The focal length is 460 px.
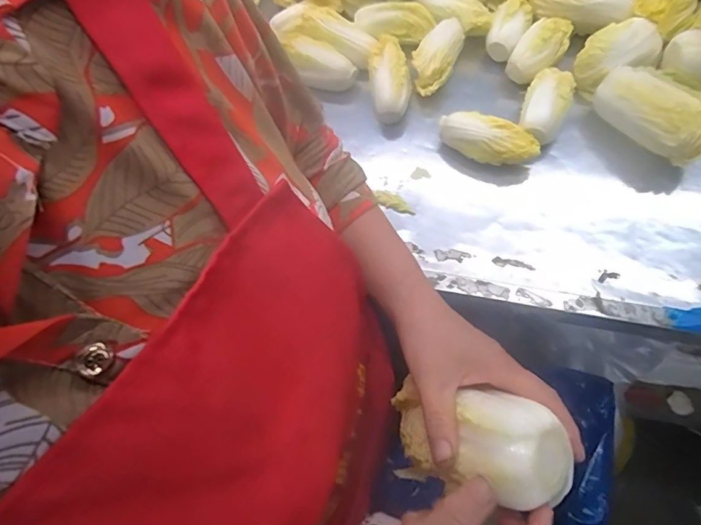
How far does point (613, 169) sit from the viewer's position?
1.773 feet

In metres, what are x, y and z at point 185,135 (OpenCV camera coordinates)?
(-0.069, -0.055, 0.200)

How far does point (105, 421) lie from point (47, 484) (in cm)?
2.4

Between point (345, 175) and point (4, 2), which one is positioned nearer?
point (4, 2)

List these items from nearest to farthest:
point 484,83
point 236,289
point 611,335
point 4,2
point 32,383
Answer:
point 4,2, point 32,383, point 236,289, point 484,83, point 611,335

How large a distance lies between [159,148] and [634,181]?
21.34 inches

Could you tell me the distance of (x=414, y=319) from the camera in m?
0.340

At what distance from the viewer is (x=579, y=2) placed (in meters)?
0.564

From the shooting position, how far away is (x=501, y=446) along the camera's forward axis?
0.926 ft

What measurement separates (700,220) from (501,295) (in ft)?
0.891

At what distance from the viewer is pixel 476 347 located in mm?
331

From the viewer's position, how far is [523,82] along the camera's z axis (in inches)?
22.45

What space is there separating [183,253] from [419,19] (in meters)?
0.541

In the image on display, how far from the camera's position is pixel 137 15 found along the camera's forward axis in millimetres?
181

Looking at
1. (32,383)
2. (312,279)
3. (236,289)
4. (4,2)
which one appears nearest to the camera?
(4,2)

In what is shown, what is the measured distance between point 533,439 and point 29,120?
291mm

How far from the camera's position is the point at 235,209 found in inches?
8.60

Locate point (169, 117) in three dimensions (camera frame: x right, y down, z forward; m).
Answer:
(-0.074, -0.061, 0.195)

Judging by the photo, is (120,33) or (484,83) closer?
(120,33)

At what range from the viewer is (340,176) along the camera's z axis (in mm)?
376

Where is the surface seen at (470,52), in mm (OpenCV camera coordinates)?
(173, -302, 632)

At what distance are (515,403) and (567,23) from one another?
0.526m

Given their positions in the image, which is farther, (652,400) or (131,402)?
(652,400)
